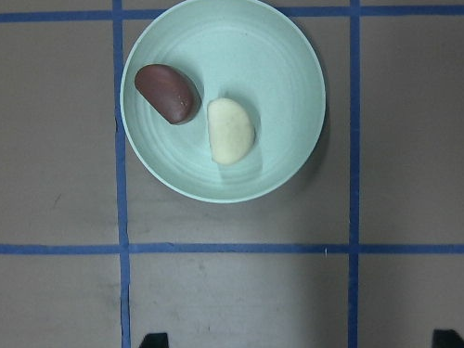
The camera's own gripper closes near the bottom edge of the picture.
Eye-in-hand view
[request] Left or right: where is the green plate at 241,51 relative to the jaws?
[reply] Left, as far as I can tell.
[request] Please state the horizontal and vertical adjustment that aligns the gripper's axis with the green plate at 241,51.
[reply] Go 0.035 metres to the left and 0.165 metres up.
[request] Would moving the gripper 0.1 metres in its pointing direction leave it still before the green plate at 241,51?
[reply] Yes.
